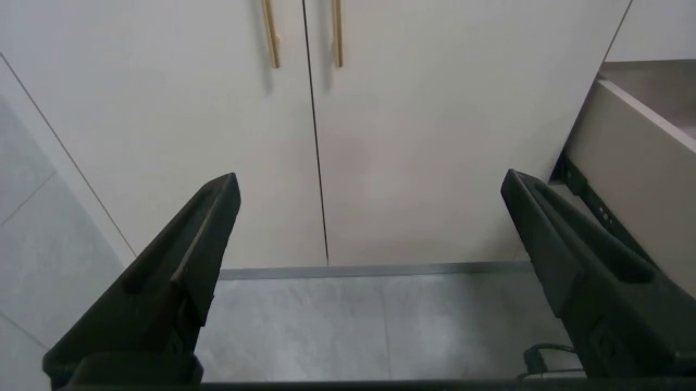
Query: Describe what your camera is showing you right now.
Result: My gripper's two dark fingers are in front of a pair of closed, pale cabinet doors above a grey tiled floor, with an open drawer off to the right.
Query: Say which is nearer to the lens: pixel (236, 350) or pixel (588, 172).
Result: pixel (588, 172)
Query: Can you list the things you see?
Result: Cabinet doors, handles, an open drawer, tiled floor, a dark cable, gripper fingers
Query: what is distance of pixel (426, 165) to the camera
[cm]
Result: about 61.2 cm
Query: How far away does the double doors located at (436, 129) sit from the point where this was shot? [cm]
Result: about 56.1 cm
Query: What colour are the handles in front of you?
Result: The handles are gold.
